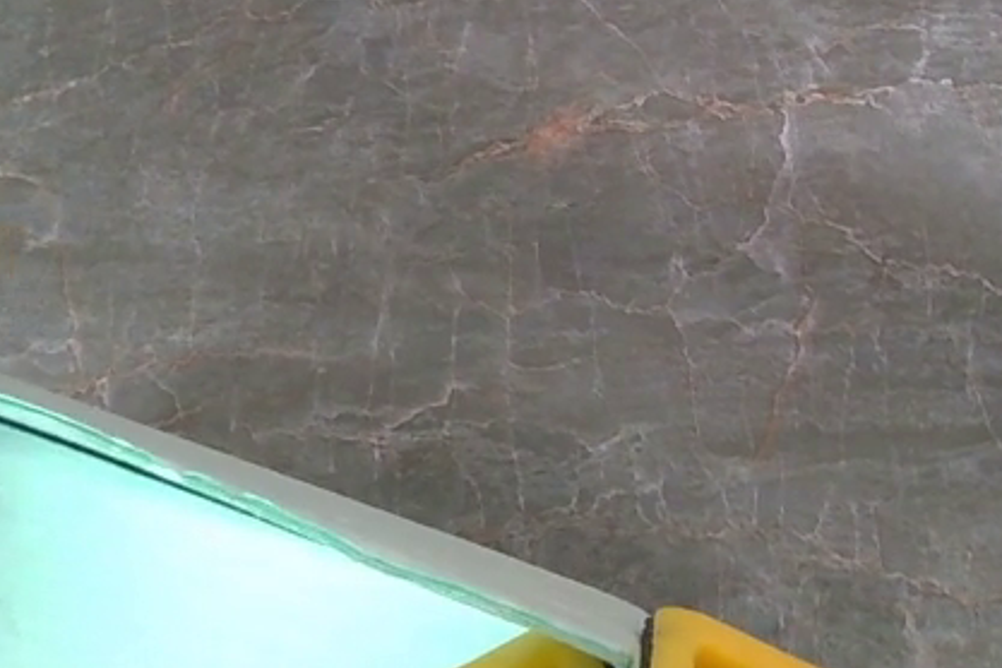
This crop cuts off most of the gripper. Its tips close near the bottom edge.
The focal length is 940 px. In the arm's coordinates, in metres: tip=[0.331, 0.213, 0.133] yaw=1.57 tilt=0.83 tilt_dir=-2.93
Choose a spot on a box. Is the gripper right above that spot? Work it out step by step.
Box: at (121, 642)
Where the gripper would land: (759, 658)
Offset right in the picture ≈ -0.063 m
Offset up in the picture ≈ 0.001 m
Picture right, in the arm's axes = (cos(yaw), sin(yaw)) = (cos(1.57), sin(1.57)) = (0.001, 1.000)
Picture up, in the arm's axes = (-sin(yaw), cos(yaw)) = (-1.000, 0.001)
Move = offset right · picture right + offset up · picture up = -0.063 · (0.001, 1.000) + 0.001 · (-1.000, 0.001) = (-0.001, -0.063) m
Goal = tip + move = (0.331, 0.213) + (-0.001, -0.063) = (0.330, 0.150) m
Distance to move = √((-0.001)² + (-0.063)²) = 0.063 m
Lined up (within 0.02 m)? 0.063 ≥ 0.02, so no
